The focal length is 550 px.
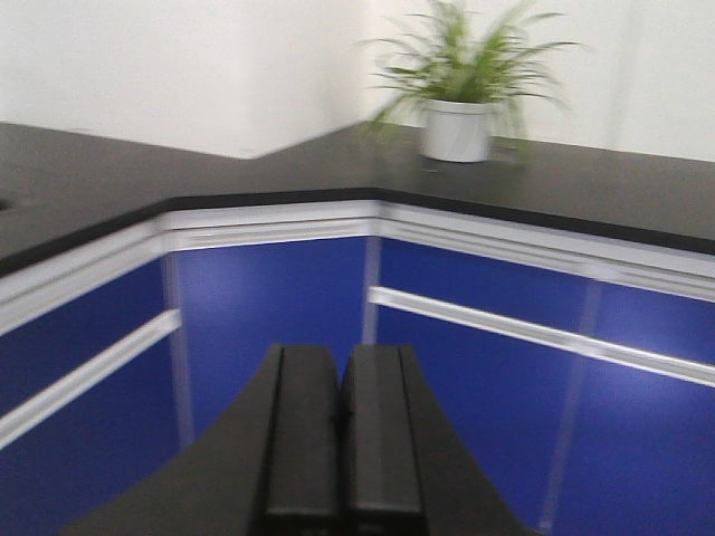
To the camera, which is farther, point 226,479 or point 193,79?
point 193,79

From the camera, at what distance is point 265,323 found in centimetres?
101.6

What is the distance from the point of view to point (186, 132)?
1168 millimetres

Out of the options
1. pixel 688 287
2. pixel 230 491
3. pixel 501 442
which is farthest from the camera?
pixel 501 442

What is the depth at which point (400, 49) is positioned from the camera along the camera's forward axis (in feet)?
5.239

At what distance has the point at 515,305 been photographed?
1002 mm

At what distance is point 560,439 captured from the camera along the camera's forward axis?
3.450ft

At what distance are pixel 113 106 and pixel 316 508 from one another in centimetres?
128.6

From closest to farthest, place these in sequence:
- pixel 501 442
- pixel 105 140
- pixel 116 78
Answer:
pixel 501 442 < pixel 116 78 < pixel 105 140

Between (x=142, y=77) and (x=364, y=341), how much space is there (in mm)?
712

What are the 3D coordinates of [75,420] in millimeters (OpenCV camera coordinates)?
(-391, 257, 802)

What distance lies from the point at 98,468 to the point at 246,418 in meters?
0.910

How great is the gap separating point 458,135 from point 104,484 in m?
0.939

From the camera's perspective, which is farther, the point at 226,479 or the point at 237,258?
the point at 237,258

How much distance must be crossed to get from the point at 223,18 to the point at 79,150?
1.403ft

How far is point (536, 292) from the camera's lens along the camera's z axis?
3.215 ft

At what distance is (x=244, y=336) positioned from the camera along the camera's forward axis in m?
1.011

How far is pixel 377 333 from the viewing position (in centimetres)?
112.0

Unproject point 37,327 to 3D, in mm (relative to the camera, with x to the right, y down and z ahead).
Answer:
(-402, 111, 724)

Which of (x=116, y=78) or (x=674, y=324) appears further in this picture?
(x=116, y=78)

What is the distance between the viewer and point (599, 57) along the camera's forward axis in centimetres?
145.6

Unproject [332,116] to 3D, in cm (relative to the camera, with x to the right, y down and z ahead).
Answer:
(-3.7, -34.0, 148.5)
